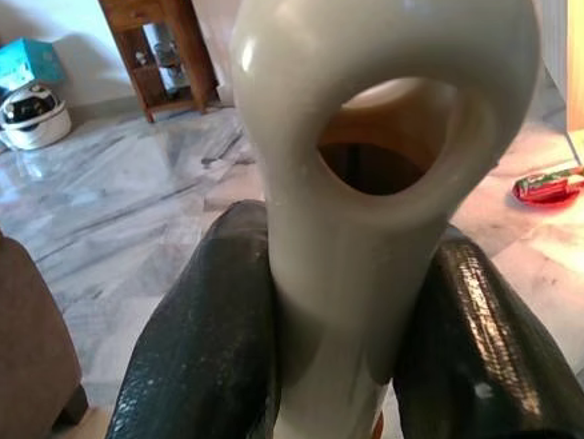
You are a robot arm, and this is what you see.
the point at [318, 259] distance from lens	0.065 meters
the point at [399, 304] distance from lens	0.071 meters
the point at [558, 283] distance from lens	1.143 meters
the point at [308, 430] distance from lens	0.093 meters
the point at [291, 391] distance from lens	0.086 meters
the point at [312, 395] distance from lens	0.085 meters
